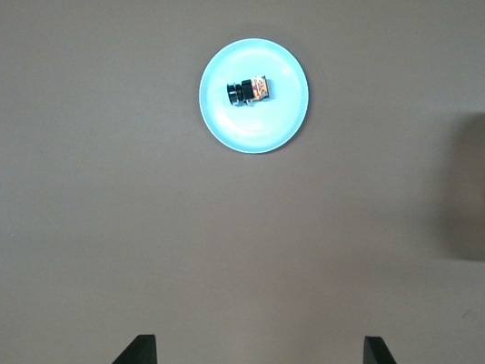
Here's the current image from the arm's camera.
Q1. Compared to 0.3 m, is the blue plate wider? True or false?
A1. False

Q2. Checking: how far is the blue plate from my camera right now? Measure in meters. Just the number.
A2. 0.612

